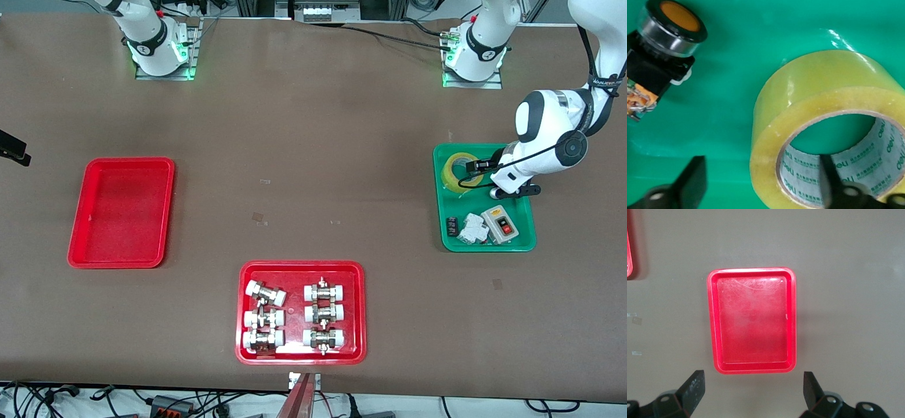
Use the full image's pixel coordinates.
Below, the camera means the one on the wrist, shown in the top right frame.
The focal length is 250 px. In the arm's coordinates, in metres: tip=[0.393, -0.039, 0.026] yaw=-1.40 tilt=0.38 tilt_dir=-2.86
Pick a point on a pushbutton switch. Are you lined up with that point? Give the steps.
Pushbutton switch: at (649, 59)
Where the gripper would land: (763, 165)
Error right in the image ≈ -0.056 m
Error up in the image ≈ 0.076 m
Image right, in the arm's axes = (cos(yaw), sin(yaw)) = (cos(-1.40), sin(-1.40)) = (0.170, -0.985)
Image up, in the arm's axes = (-sin(yaw), cos(yaw)) = (0.985, 0.170)
Move = error right * image right + error up * image up = -0.056 * (0.170, -0.985) + 0.076 * (0.985, 0.170) = (0.065, 0.068) m
Goal = tip + move = (0.393, -0.039) + (0.065, 0.068) = (0.458, 0.029) m
Distance to move = sqrt(0.065^2 + 0.068^2) = 0.094 m
Lined up (within 0.02 m)? 0.094 >= 0.02, so no
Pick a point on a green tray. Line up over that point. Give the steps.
Green tray: at (783, 0)
Where the gripper would land: (763, 165)
Error right in the image ≈ 0.017 m
Error up in the image ≈ 0.098 m
Image right, in the arm's axes = (cos(yaw), sin(yaw)) = (cos(-1.40), sin(-1.40)) = (0.170, -0.985)
Image up, in the arm's axes = (-sin(yaw), cos(yaw)) = (0.985, 0.170)
Move = error right * image right + error up * image up = 0.017 * (0.170, -0.985) + 0.098 * (0.985, 0.170) = (0.099, 0.000) m
Goal = tip + move = (0.393, -0.039) + (0.099, 0.000) = (0.492, -0.039) m
Distance to move = sqrt(0.099^2 + 0.000^2) = 0.099 m
Lined up already (within 0.02 m)? 0.099 >= 0.02, so no
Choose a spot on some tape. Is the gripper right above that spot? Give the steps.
Tape: at (846, 136)
Where the gripper would land: (763, 165)
Error right in the image ≈ 0.065 m
Error up in the image ≈ -0.009 m (as if seen from straight overhead; perspective puts the point's pixel above the landing spot)
Image right, in the arm's axes = (cos(yaw), sin(yaw)) = (cos(-1.40), sin(-1.40)) = (0.170, -0.985)
Image up, in the arm's axes = (-sin(yaw), cos(yaw)) = (0.985, 0.170)
Move = error right * image right + error up * image up = 0.065 * (0.170, -0.985) + (-0.009) * (0.985, 0.170) = (0.002, -0.066) m
Goal = tip + move = (0.393, -0.039) + (0.002, -0.066) = (0.395, -0.105) m
Distance to move = sqrt(0.002^2 + (-0.066)^2) = 0.066 m
Lined up (within 0.02 m)? 0.066 >= 0.02, so no
